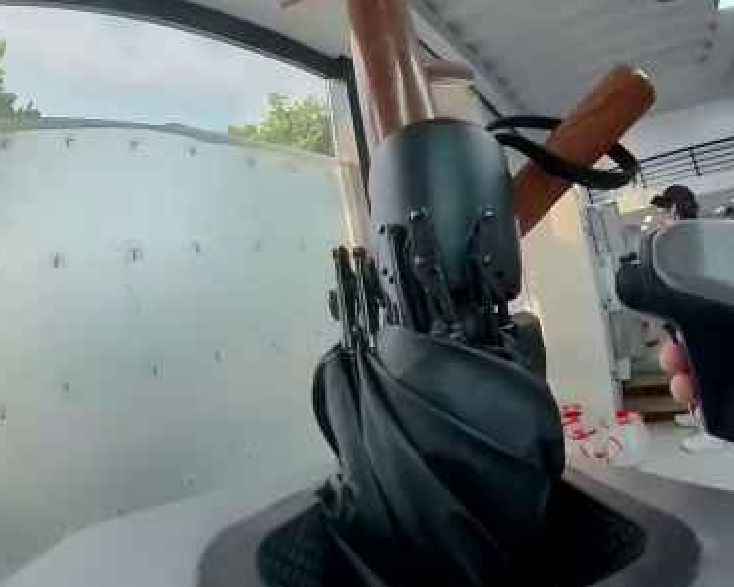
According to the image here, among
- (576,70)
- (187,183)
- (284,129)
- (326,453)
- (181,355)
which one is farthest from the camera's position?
(576,70)

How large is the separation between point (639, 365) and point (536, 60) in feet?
9.657

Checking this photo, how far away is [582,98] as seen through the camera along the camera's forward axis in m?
2.036

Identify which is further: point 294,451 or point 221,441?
point 294,451

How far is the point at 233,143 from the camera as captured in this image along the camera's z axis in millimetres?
1031

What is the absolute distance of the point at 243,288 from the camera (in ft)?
3.168

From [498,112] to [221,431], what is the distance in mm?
2742

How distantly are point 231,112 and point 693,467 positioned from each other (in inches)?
114.62

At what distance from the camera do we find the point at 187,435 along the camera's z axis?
761mm

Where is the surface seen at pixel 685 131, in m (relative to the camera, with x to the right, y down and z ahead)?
(6.551, -3.856, 3.777)

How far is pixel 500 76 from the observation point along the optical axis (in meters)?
1.905

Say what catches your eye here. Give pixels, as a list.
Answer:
- slanted peg [588, 131]
- folded black umbrella [447, 445]

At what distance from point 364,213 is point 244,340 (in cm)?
69.4

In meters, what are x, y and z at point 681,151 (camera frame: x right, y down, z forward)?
(6.744, -3.515, 4.078)

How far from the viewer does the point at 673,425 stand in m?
1.332

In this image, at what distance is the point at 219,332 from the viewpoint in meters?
0.891

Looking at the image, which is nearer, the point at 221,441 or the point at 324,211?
the point at 221,441

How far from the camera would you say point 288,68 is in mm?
1271
